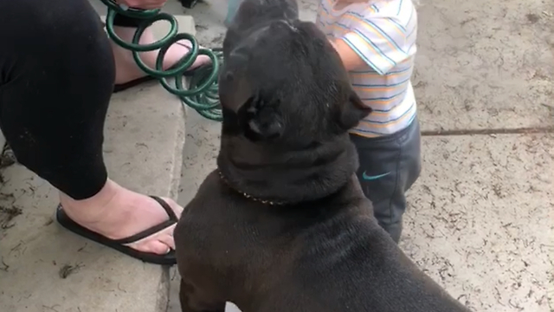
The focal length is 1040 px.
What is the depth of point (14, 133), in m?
1.713
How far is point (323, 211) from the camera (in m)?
1.648
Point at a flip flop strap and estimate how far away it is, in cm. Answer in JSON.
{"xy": [153, 228], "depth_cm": 195.6}
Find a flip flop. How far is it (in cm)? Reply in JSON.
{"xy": [127, 240], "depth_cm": 193.5}
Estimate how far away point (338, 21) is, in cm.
185.6
